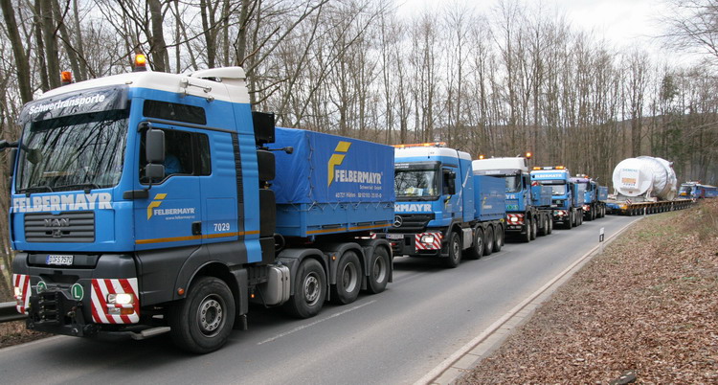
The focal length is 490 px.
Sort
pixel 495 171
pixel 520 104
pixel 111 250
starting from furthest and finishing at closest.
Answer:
pixel 520 104 → pixel 495 171 → pixel 111 250

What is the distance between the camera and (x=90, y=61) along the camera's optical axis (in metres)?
16.1

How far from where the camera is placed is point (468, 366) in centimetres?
555

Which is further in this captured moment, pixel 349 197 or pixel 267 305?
pixel 349 197

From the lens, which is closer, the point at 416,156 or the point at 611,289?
the point at 611,289

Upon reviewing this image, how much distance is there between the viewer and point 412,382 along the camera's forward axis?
16.9ft

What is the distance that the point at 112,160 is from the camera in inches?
210

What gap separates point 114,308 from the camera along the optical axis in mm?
5148

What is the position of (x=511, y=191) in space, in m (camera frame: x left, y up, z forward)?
(-6.63, 0.06, 21.36)

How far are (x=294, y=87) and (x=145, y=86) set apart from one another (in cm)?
1911

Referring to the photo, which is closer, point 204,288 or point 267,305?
point 204,288

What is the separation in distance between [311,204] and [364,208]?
192 centimetres

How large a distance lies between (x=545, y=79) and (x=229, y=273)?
43.6 meters

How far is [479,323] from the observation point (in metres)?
7.69

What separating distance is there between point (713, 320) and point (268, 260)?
563 centimetres

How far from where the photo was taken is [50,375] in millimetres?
5305

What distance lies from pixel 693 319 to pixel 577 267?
7.35 metres

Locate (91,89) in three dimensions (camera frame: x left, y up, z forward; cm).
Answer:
(310, 119, 570)

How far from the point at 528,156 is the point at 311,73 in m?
11.2

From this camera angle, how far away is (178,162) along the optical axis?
19.3ft

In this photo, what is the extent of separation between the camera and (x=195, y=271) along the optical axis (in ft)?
19.2

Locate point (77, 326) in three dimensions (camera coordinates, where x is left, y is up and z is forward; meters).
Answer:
(3.02, -1.43, 5.27)

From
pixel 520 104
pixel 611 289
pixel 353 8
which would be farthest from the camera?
pixel 520 104
